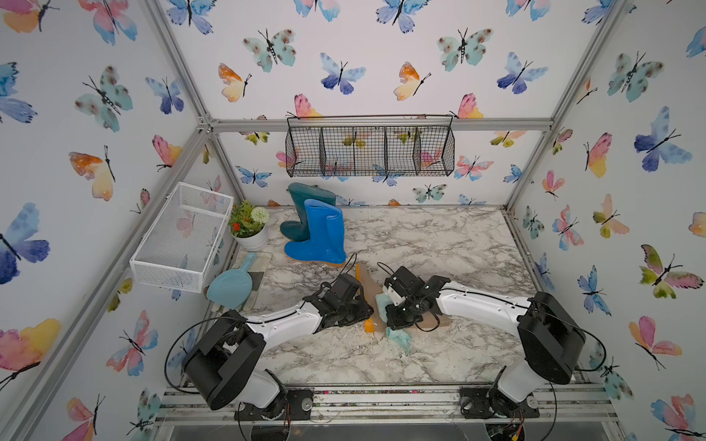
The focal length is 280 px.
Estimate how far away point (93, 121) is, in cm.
59.9
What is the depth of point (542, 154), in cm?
102.5
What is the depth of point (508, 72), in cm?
85.0
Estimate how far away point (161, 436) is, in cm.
71.8
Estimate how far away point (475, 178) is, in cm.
115.8
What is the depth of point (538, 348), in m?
0.445
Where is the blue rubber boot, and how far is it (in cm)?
(325, 223), 85.0 cm
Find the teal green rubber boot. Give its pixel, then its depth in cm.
(294, 230), 108.9 cm
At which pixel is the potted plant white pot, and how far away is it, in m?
(249, 230), 1.028 m
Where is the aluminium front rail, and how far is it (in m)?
(577, 404), 0.765 m
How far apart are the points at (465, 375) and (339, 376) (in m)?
0.367
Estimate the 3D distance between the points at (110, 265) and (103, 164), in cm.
23.2
